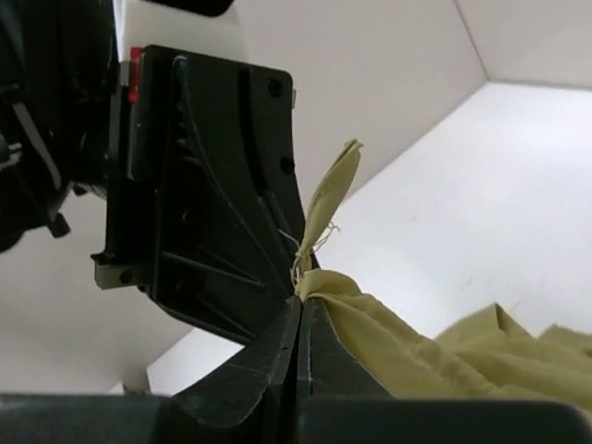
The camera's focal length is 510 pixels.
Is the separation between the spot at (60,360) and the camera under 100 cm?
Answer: Yes.
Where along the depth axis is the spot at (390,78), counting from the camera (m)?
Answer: Roughly 0.765 m.
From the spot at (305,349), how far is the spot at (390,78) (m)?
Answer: Roughly 0.720 m.
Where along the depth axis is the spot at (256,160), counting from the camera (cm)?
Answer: Roughly 20.0 cm.
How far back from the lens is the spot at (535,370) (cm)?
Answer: Roughly 33.1 cm.
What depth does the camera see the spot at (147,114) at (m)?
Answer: Roughly 0.192 m.
